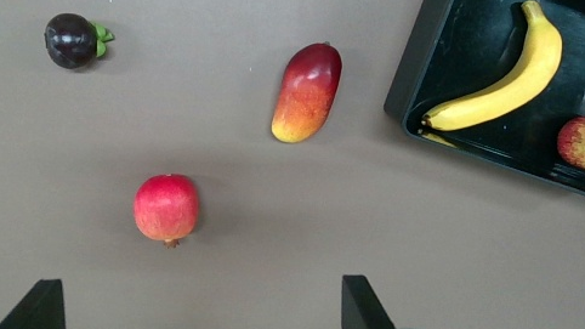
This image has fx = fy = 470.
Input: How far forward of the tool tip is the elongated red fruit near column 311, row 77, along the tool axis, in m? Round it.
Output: Approx. 0.36 m
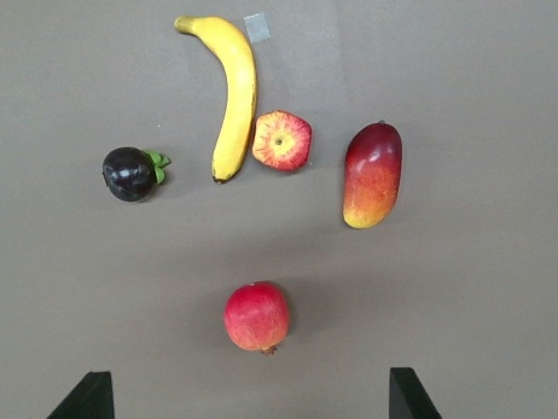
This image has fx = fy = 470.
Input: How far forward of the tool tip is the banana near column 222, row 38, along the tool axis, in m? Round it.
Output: Approx. 0.37 m
